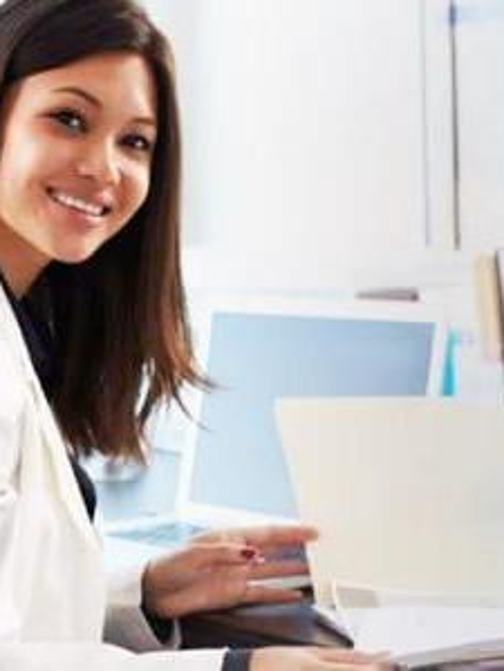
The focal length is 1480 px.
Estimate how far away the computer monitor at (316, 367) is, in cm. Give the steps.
Edges: (202, 394), (432, 393)
True size: about 26.0 cm
Apparent size = sqrt((432 - 202)^2 + (394 - 393)^2) = 230 px
Distance = focal length * true size / apparent size = 1480 * 26.0 / 230 = 167.3 cm
